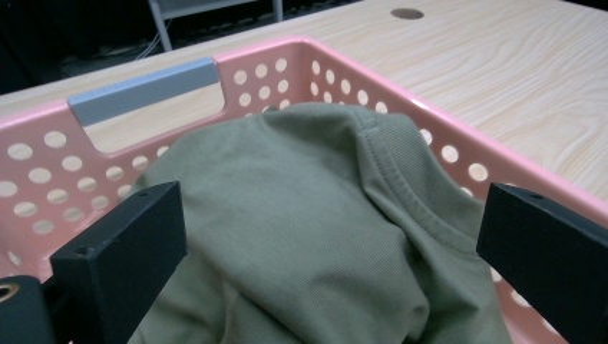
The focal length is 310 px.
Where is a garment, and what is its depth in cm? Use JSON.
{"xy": [316, 221], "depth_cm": 12.5}
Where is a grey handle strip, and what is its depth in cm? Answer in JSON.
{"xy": [144, 89], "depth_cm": 17.1}
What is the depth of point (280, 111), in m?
0.18
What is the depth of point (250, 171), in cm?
14.9
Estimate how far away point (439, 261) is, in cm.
13.2
